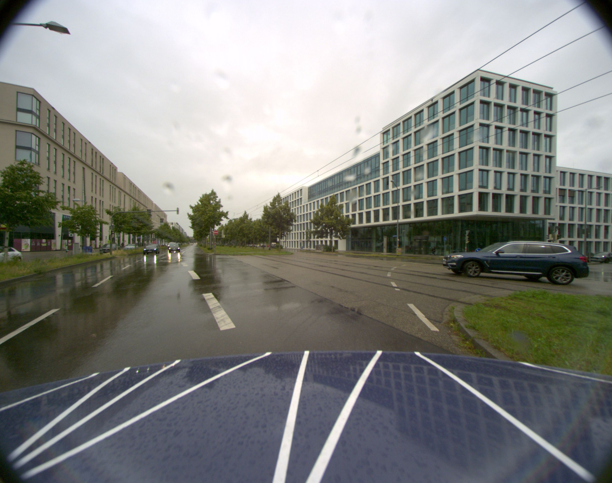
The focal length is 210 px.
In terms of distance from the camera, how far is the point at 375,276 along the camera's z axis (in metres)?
10.2

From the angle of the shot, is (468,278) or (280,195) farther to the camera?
(280,195)

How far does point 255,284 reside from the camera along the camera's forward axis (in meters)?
8.36

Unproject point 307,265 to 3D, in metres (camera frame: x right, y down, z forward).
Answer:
(0.01, 1.47, 14.71)

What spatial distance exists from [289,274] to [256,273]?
1.82 metres

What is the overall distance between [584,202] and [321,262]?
6249 cm

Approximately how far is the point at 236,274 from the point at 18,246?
46035 millimetres

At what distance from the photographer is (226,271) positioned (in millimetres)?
12075

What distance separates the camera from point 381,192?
48189mm

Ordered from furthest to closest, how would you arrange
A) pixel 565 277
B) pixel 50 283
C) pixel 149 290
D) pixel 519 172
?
pixel 519 172, pixel 50 283, pixel 565 277, pixel 149 290

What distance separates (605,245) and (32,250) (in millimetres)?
107702

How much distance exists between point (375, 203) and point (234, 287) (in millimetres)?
48192

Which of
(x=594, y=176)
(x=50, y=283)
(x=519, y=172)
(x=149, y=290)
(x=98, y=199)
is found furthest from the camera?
(x=98, y=199)

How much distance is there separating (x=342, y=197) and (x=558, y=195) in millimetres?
44228

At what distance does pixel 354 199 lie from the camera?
56600 mm

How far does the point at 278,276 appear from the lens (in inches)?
397

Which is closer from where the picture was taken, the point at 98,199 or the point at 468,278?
the point at 468,278

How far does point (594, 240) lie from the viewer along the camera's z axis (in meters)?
44.7

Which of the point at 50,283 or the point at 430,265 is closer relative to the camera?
the point at 50,283

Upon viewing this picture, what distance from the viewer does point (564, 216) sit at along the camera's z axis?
42.9 metres

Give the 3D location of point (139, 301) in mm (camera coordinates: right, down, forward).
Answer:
(-4678, 1615, 5986)

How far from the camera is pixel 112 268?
25.6m

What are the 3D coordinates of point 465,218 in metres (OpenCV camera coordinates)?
(26.48, -4.19, 36.02)
